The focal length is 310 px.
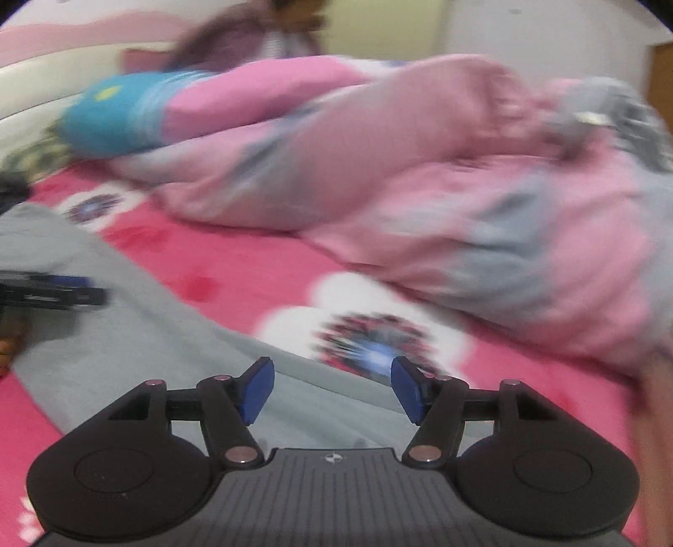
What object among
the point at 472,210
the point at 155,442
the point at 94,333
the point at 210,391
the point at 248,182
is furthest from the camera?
the point at 248,182

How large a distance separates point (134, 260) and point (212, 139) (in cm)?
22.7

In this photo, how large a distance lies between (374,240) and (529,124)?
1.008 ft

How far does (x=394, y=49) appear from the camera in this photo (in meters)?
1.507

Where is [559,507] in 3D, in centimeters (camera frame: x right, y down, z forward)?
(4.0, 3.8, 3.4)

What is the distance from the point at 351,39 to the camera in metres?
1.546

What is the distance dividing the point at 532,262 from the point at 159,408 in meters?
0.352

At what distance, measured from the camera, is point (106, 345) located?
0.248 metres

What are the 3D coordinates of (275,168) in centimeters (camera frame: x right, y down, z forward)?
(-7.8, -15.9, 39.1)

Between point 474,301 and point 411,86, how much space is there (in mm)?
289

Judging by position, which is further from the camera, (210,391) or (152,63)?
(152,63)

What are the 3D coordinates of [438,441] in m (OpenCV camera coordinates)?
(0.023, 0.034, 0.062)

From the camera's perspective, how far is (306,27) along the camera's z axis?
769mm

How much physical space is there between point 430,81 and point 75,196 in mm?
721

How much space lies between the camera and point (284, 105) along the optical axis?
1.551 ft

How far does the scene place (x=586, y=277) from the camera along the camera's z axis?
0.272 m

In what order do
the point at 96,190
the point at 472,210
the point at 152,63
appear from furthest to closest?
the point at 152,63 > the point at 96,190 > the point at 472,210

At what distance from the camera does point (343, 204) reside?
16.55 inches

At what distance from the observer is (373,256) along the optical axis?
387mm

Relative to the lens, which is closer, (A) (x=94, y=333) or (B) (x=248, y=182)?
(A) (x=94, y=333)

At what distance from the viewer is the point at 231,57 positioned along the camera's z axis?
2.284ft

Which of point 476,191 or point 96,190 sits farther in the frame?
point 96,190

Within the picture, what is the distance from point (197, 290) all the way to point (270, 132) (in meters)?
0.232
